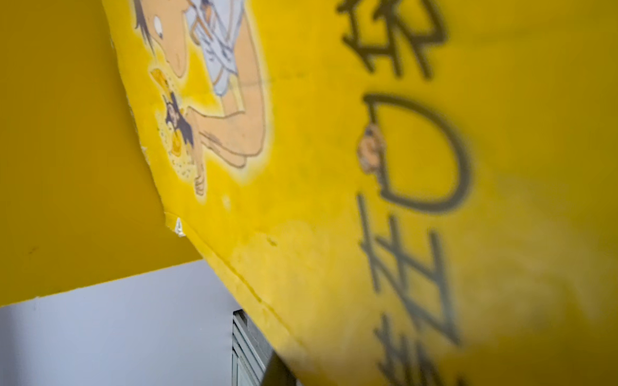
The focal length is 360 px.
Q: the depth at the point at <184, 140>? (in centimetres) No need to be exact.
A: Approximately 11 centimetres.
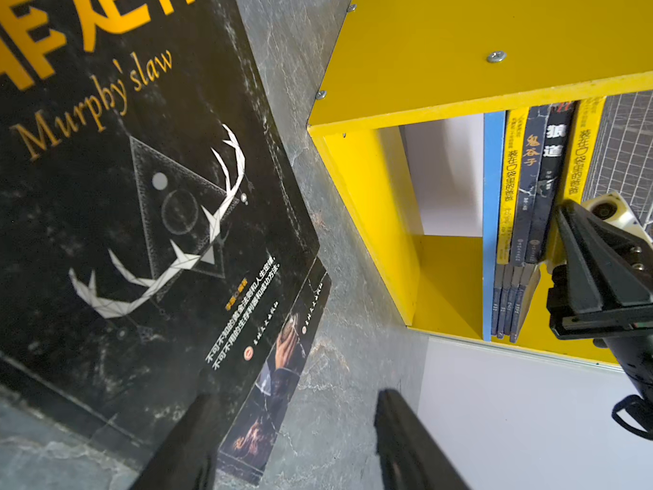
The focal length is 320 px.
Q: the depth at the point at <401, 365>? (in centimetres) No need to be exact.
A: Approximately 64 centimetres.
